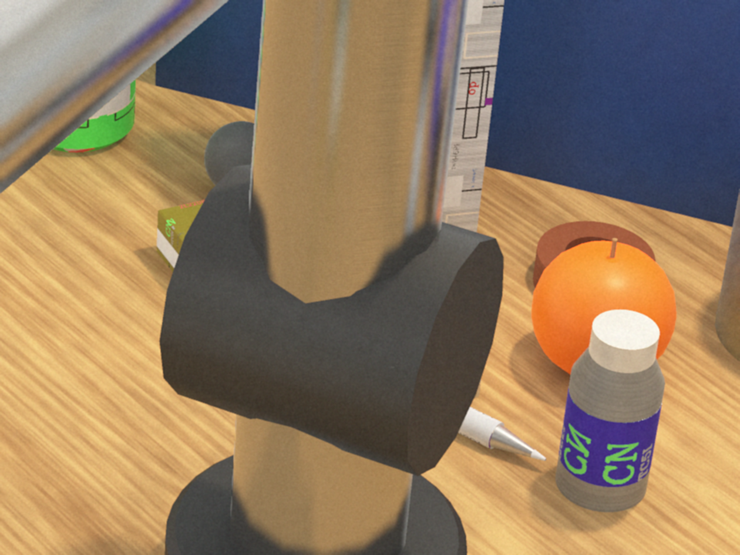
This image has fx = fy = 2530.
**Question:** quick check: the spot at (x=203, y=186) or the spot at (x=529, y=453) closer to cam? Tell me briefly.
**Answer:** That would be the spot at (x=529, y=453).

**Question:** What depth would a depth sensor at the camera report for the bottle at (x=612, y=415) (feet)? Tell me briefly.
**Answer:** Depth: 3.7 ft.

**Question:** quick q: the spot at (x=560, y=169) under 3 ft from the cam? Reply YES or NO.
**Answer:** NO.

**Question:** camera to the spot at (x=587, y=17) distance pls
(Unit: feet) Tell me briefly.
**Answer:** Around 4.3 ft.

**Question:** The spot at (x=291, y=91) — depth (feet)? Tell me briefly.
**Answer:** I'd say 3.0 ft.

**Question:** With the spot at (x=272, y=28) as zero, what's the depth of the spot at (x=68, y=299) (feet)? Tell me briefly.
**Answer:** Looks like 1.1 ft.

